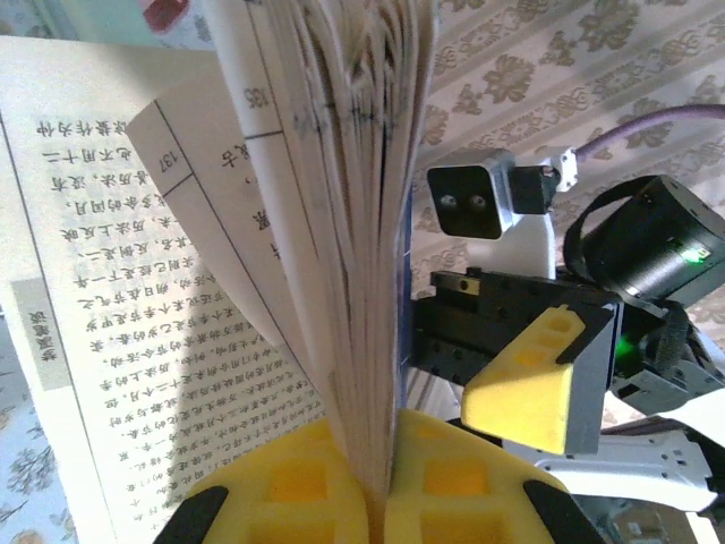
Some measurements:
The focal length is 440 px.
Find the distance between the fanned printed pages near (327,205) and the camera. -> 7.3 cm
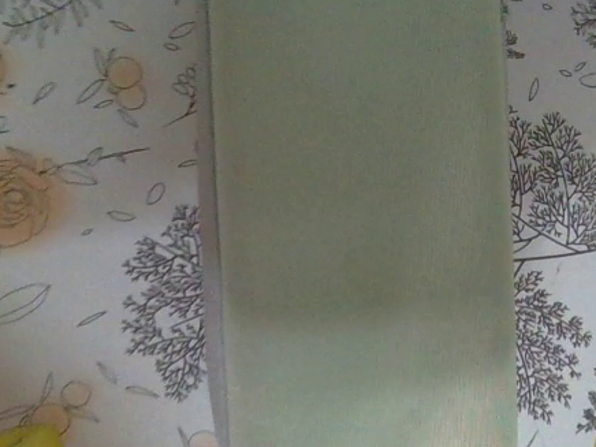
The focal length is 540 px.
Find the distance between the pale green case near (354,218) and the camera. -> 11.7 cm
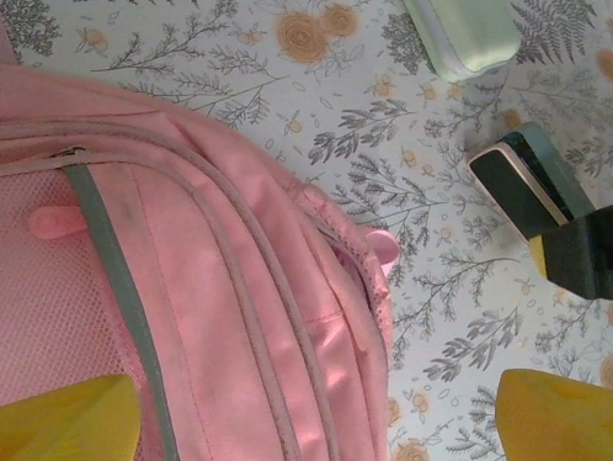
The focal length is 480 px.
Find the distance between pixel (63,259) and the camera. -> 19.3 cm
